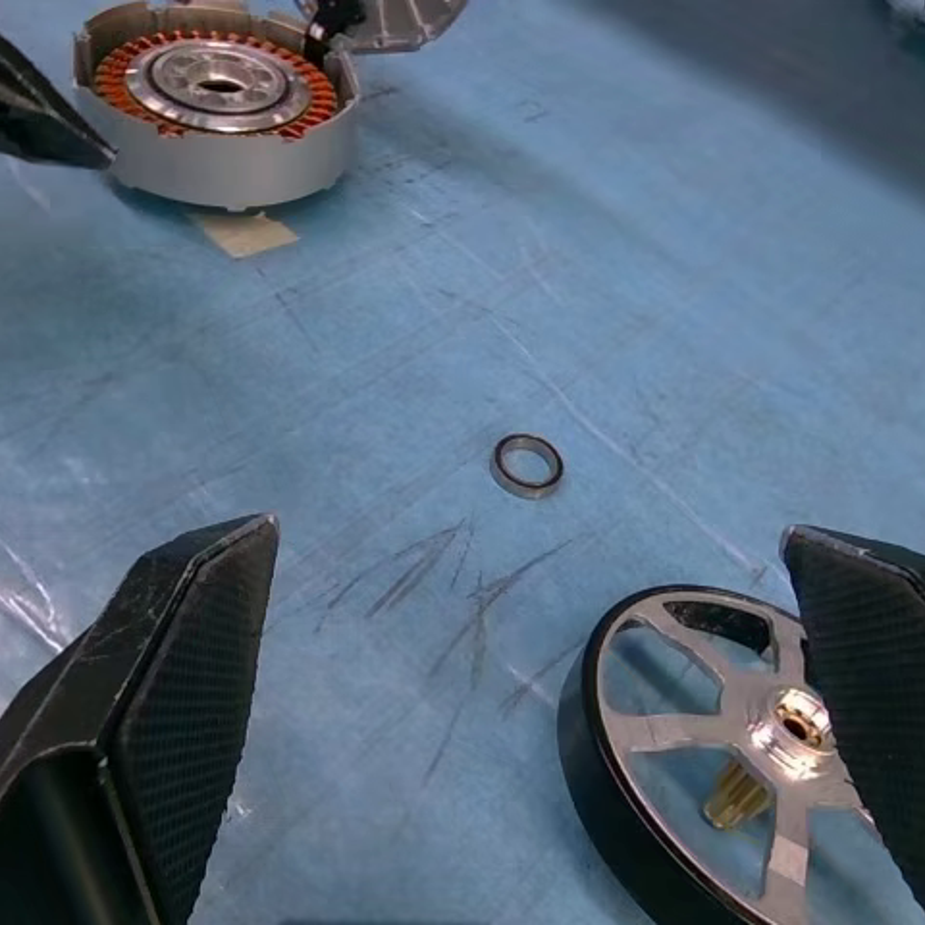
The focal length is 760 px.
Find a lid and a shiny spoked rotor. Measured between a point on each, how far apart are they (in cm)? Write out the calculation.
Lid: at (384, 37), depth ≈ 26.7 cm
Shiny spoked rotor: at (184, 81), depth ≈ 25.0 cm
Offset across the image ≈ 7.0 cm
Depth offset = 26.7 - 25.0 = 1.7 cm
Total distance = sqrt(offset across the image^2 + depth offset^2) = sqrt(7.0^2 + 1.7^2) = 7.2 cm
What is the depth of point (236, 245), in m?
0.250
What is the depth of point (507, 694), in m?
0.171
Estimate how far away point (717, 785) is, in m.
0.162
